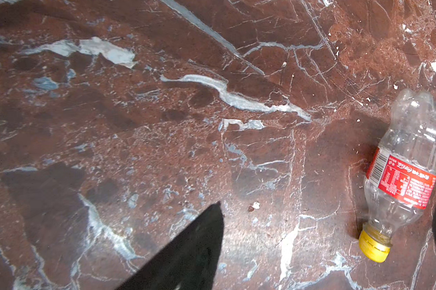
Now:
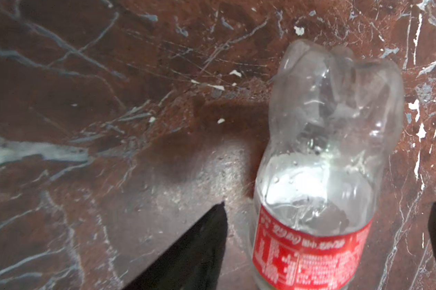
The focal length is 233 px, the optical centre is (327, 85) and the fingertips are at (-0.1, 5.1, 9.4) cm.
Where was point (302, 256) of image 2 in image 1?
[411, 179]
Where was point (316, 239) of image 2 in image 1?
[418, 171]
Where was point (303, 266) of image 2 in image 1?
[410, 185]
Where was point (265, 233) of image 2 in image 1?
[391, 168]
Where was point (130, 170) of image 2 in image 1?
[321, 131]
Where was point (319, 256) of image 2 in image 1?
[418, 181]
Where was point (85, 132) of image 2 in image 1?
[312, 107]
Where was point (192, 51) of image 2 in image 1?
[355, 84]
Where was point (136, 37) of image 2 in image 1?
[339, 73]
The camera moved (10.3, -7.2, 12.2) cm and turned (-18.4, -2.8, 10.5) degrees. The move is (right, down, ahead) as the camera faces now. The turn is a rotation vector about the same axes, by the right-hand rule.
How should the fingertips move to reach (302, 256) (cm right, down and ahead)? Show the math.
In image 1: (411, 179)
Lens distortion: small
Without the rotation = (411, 179) rotated by (18.4, 2.8, -10.5) degrees = (427, 84)
Disparity in y = 84 - 256 = -172 px
Pixels from centre = 84 - 85 = -1 px
Depth = (focal length · move down - pixels from centre · move ahead) / disparity = (233 · (-7.2) - (-1) · 12.2) / (-172) = (-1677.6 - (-12.2)) / (-172) = -1665.4 / (-172) = 9.7 cm
Right of the camera ≈ -1.0 cm
Down from the camera ≈ 6.7 cm
Offset = (right, down, depth) - fingertips = (-1.0, 6.7, 9.7) - (-0.1, 5.1, 9.4) = (-0.9, 1.6, 0.3) cm
Between the fingers? maybe
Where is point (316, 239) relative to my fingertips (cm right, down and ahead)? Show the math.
In image 1: (418, 171)
Lens distortion: small
Without the rotation = (418, 171) rotated by (18.4, 2.8, -10.5) degrees = (433, 76)
Disparity in y = 76 - 239 = -163 px
Pixels from centre = 76 - 85 = -9 px
Depth = (focal length · move down - pixels from centre · move ahead) / disparity = (233 · (-7.2) - (-9) · 12.2) / (-163) = (-1677.6 - (-109.8)) / (-163) = -1567.8 / (-163) = 9.6 cm
Right of the camera ≈ -0.4 cm
Down from the camera ≈ 6.0 cm
Offset = (right, down, depth) - fingertips = (-0.4, 6.0, 9.6) - (-0.1, 5.1, 9.4) = (-0.3, 0.9, 0.2) cm
Between the fingers? yes
